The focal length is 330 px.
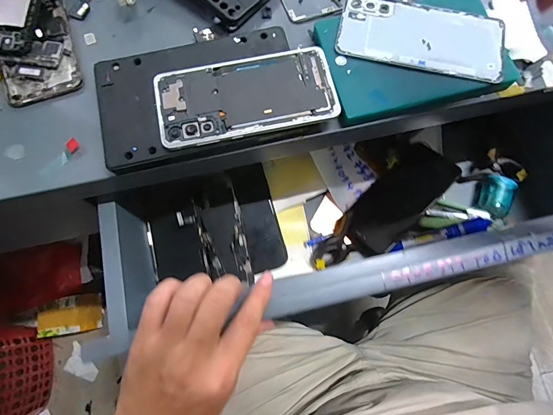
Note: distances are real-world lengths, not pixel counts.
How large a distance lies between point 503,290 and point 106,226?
0.50 meters

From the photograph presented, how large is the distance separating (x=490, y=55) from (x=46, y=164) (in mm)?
413

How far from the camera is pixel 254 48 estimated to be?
1.006 ft

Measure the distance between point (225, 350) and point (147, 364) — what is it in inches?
2.34

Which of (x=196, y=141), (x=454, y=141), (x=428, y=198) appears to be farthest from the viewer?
(x=454, y=141)

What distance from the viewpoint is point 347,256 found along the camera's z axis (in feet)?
1.41

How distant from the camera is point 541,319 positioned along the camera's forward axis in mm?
941

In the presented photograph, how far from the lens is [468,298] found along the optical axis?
0.46m

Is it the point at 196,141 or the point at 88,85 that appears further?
the point at 88,85

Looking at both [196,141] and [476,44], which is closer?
[196,141]

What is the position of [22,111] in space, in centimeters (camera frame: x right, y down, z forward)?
(-23.4, -8.9, 30.7)

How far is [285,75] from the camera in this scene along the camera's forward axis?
29.3 cm

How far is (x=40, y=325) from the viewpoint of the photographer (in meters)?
0.85

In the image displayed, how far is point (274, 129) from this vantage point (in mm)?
284

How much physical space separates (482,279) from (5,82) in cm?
60.3

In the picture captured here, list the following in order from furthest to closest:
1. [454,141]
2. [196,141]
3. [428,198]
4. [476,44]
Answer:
[454,141] > [428,198] > [476,44] > [196,141]

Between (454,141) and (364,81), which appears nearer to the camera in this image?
(364,81)

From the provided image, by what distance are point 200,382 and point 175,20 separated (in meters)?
0.33

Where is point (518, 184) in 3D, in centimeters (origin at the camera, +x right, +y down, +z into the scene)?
(32.8, -3.1, 45.0)

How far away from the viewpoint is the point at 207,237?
39.0 centimetres

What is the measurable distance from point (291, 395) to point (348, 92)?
0.37 m

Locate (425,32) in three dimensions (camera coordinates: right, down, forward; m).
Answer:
(0.139, -0.164, 0.310)

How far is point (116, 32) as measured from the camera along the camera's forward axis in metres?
0.33
